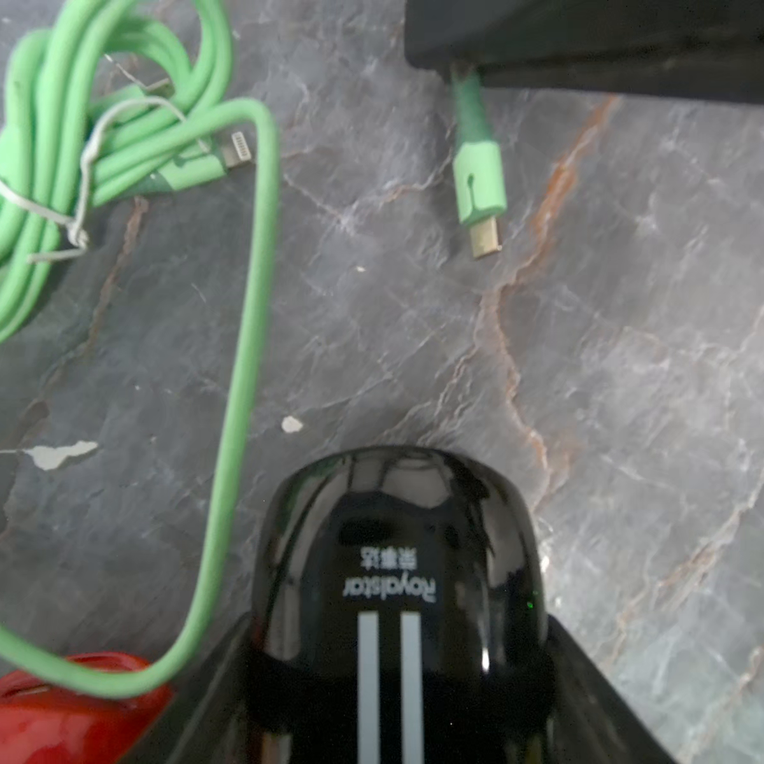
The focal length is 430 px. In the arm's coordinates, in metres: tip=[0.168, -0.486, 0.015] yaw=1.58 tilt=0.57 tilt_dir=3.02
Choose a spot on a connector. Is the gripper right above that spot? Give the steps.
Connector: at (479, 192)
Where the gripper would land: (397, 614)
Offset right in the picture ≈ 0.017 m
Offset up in the picture ≈ 0.088 m
Picture right, in the arm's axes = (cos(yaw), sin(yaw)) = (cos(1.58), sin(1.58)) = (-0.009, 1.000)
Picture up, in the arm's axes = (-sin(yaw), cos(yaw)) = (-1.000, -0.009)
Move = offset right × picture right + offset up × picture up = 0.017 × (-0.009, 1.000) + 0.088 × (-1.000, -0.009) = (-0.088, 0.016) m
Target = tip + move = (0.168, -0.486) + (-0.088, 0.016) = (0.080, -0.470) m
Length of the move = √((-0.088)² + 0.016²) = 0.089 m
Lined up (within 0.02 m)? 0.089 ≥ 0.02, so no
